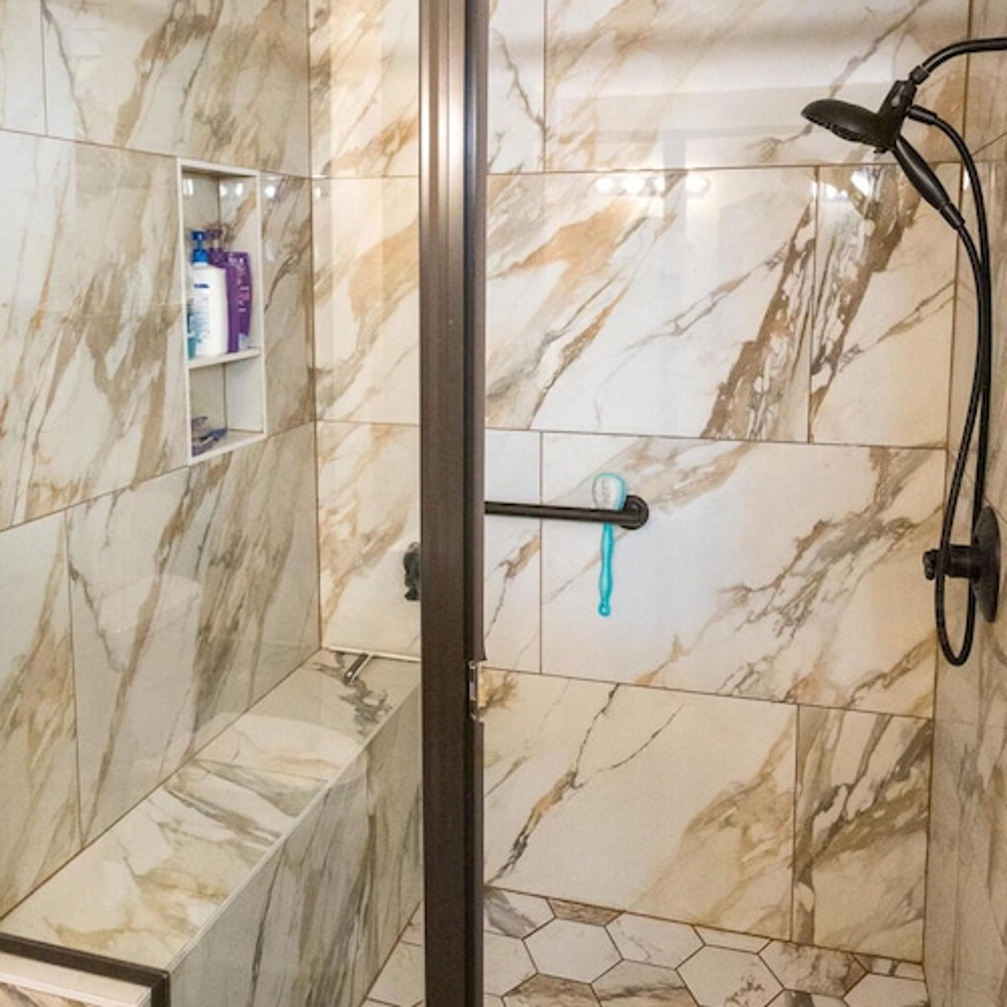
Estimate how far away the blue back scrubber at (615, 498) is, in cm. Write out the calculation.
Edges: (610, 472), (610, 617)
Real size ≈ 31.1 cm
Size in pixels = 617 - 472 = 145 px
Focal length ≈ 1050 px
Depth = focal length · real size / size in pixels = 1050 · 31.1 / 145 = 225.2 cm
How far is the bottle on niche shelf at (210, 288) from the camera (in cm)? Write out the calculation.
Edges: (206, 233), (208, 361)
Real size ≈ 19.5 cm
Size in pixels = √((208 - 206)² + (361 - 233)²) = 128 px
Depth = focal length · real size / size in pixels = 1050 · 19.5 / 128 = 160.0 cm
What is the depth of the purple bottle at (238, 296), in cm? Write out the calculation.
Edges: (237, 251), (242, 350)
Real size ≈ 14.9 cm
Size in pixels = √((242 - 237)² + (350 - 251)²) = 99 px
Depth = focal length · real size / size in pixels = 1050 · 14.9 / 99 = 158.0 cm
